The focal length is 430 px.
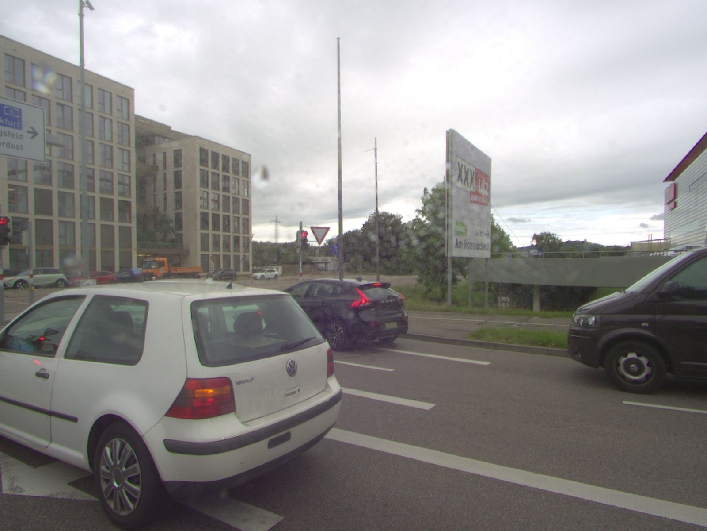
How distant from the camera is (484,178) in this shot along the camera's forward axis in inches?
725

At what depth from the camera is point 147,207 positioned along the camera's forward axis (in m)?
75.1

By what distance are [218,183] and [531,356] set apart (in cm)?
7646

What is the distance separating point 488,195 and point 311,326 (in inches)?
660

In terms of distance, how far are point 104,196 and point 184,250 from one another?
55.1ft

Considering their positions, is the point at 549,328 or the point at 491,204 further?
the point at 491,204

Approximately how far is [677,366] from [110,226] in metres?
65.6

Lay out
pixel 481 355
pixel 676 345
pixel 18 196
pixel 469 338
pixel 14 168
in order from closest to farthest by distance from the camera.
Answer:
pixel 676 345, pixel 481 355, pixel 469 338, pixel 14 168, pixel 18 196

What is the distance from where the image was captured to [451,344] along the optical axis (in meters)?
9.80

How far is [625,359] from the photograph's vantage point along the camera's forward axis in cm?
591

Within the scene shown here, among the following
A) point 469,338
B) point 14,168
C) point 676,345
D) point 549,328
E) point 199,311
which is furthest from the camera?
point 14,168

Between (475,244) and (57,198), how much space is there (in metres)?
54.7

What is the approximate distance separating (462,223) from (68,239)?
55.2m

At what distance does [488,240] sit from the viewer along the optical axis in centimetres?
1895

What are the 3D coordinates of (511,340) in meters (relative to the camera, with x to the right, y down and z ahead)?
(3.42, 1.56, 9.53)

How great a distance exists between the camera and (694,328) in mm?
5527

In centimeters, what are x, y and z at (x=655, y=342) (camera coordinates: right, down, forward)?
(409, 101, 603)

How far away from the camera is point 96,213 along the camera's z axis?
187 feet

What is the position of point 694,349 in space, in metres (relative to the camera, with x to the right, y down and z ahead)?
(4.23, 1.00, 5.54)

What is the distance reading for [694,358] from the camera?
18.1ft

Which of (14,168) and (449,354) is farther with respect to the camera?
(14,168)

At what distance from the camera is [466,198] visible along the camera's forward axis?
16.4 m

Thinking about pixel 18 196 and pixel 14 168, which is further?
pixel 18 196
